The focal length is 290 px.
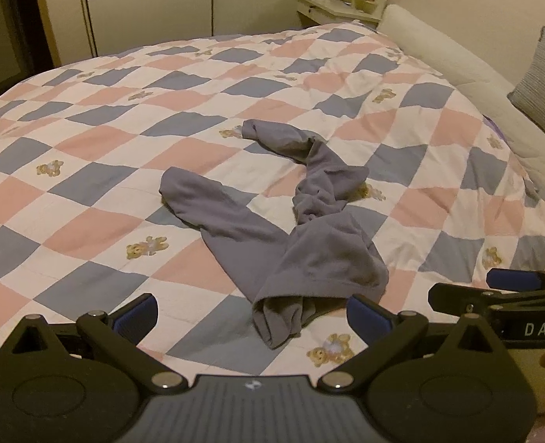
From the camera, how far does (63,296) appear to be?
0.39 m

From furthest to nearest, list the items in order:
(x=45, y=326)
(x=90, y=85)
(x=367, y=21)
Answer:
(x=367, y=21) > (x=90, y=85) > (x=45, y=326)

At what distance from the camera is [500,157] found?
598 millimetres

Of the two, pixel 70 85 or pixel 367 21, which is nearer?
pixel 70 85

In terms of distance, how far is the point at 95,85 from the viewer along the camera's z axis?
2.549 ft

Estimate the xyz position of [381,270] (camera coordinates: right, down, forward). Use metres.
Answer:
(0.188, 0.083, 0.471)

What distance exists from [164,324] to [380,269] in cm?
36.1

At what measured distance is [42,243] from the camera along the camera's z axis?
1.406 feet

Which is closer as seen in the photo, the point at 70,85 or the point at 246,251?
the point at 246,251

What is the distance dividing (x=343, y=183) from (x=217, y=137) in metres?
0.30

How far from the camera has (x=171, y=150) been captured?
2.007ft

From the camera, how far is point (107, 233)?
0.47 m

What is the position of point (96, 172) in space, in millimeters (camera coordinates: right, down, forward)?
(-384, -111, 548)

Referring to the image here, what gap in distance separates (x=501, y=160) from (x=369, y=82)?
1.583 ft

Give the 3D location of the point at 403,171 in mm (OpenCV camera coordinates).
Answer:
(316, -122, 644)

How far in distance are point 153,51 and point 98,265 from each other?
941 mm

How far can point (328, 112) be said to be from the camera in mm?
777

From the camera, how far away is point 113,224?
481 millimetres

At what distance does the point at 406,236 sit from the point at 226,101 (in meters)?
0.57

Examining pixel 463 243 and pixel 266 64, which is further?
pixel 266 64

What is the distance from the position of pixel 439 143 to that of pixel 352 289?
48.5 centimetres

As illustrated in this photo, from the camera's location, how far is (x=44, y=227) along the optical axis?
44.8 cm

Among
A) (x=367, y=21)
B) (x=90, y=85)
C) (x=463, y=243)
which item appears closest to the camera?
(x=463, y=243)
